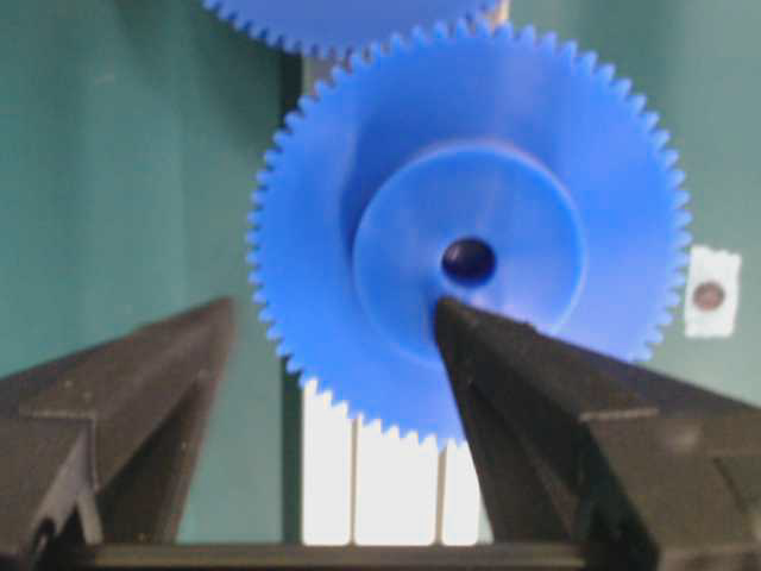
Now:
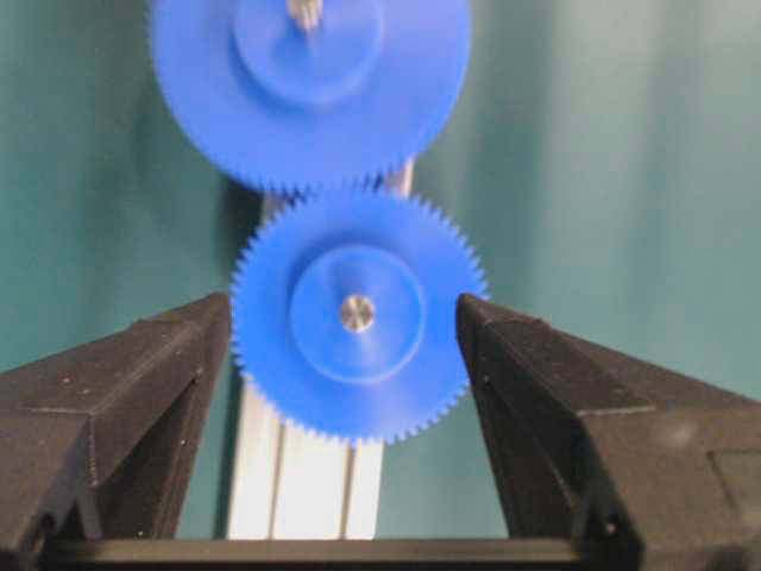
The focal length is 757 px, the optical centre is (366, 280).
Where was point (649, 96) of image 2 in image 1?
out of view
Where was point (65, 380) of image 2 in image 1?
on the gripper
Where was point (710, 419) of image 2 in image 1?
on the gripper
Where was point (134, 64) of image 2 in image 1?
out of view
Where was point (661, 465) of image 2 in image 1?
on the gripper
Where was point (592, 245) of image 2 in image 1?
out of view
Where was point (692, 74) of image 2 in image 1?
out of view
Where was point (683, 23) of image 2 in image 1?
out of view
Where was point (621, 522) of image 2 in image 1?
on the gripper
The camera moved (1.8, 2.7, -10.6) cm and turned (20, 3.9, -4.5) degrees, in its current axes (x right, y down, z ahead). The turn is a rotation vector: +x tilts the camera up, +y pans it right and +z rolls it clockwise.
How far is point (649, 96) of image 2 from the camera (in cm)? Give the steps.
In image 1: out of view, so can't triangulate
Depth by eye: about 34.6 cm
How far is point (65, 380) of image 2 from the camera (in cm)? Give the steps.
In image 1: it moves with the camera, so can't triangulate
Depth by eye: about 10.9 cm
